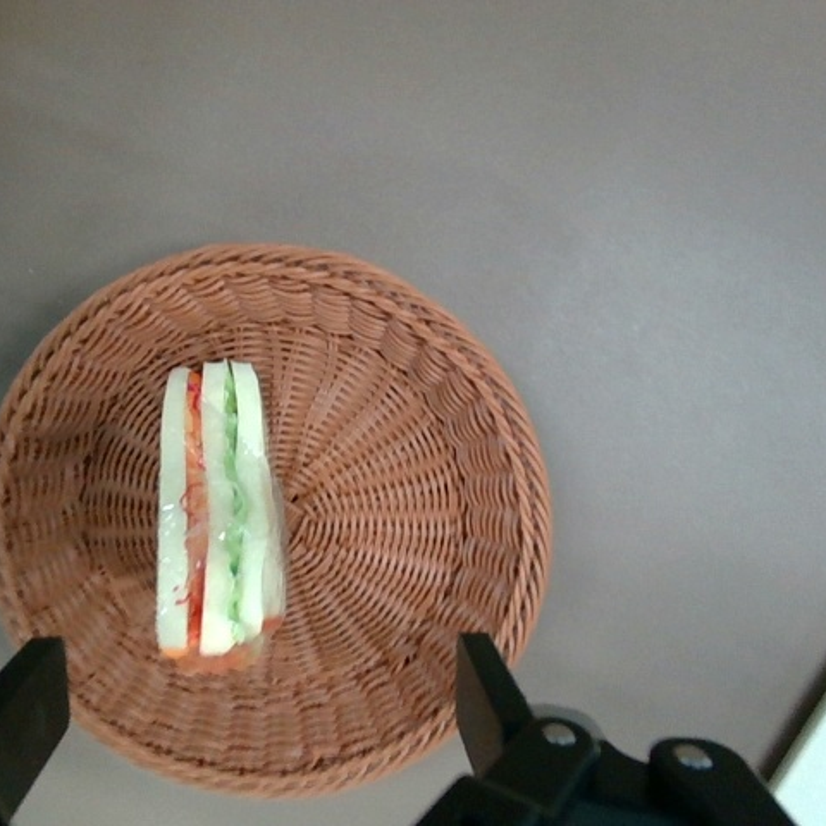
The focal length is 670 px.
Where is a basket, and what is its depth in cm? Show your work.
Location: (382, 518)
Edges: (90, 300), (445, 736)
Apparent size = sqrt((445 - 90)**2 + (736 - 300)**2) = 562 px
True size ~ 28.7 cm
Depth = focal length * true size / apparent size = 670 * 28.7 / 562 = 34.2 cm
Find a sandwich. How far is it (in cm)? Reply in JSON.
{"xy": [219, 513], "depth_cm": 29.7}
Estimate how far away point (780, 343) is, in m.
0.372
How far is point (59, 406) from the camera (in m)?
0.346
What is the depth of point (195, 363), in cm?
36.2
